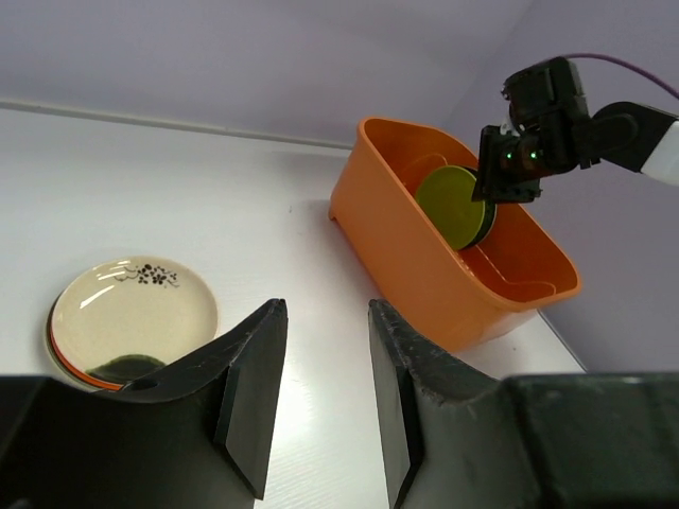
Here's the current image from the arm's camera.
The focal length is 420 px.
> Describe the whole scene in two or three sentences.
A white table stands against a pale wall, with a small stack of plates on the left, the top one cream with a dark floral design. On the right, a second robot arm reaches into an orange bin that holds a green round dish. The dark fingers of the camera's own gripper fill the bottom of the view.
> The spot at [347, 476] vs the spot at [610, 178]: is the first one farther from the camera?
No
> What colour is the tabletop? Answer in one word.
White
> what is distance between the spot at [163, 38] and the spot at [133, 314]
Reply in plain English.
Straight line: 16.8 inches.
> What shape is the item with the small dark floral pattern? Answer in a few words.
Round, like a disc
